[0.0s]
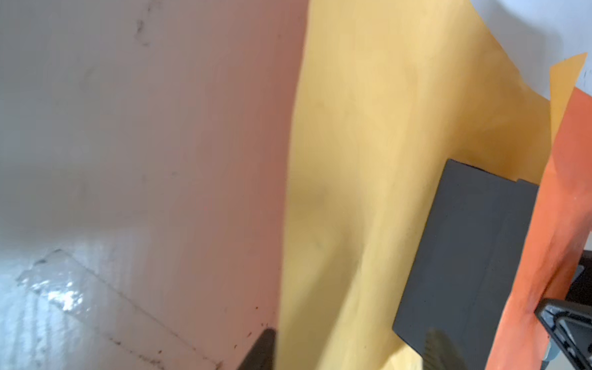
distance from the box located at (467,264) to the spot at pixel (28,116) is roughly 22.4 cm
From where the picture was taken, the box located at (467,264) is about 21.1 cm away.
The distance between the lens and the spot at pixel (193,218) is 13.6 cm.
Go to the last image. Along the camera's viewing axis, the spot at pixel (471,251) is 21.0 cm out.
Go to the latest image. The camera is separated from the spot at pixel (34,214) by 11.1 cm.
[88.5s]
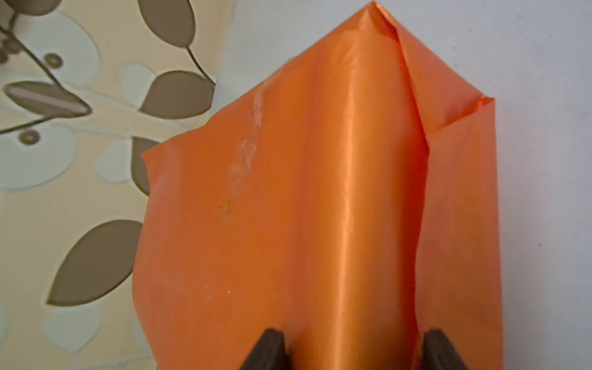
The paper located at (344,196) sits 9.1 cm from the camera.
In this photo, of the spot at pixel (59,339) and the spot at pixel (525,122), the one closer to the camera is the spot at pixel (525,122).
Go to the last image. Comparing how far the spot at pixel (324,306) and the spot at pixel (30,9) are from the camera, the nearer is the spot at pixel (324,306).
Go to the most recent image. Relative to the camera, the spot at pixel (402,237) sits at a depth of 9.4 cm.
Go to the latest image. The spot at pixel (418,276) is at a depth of 9.6 cm.
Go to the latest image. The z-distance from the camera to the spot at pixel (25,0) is 43.5 cm.
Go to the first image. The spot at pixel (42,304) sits 11.8 cm from the camera.
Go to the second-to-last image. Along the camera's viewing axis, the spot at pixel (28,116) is 10.2 cm out.
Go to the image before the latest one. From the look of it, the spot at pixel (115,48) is 10.5 cm from the camera.
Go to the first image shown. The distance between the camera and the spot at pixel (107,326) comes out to 13.2 cm.
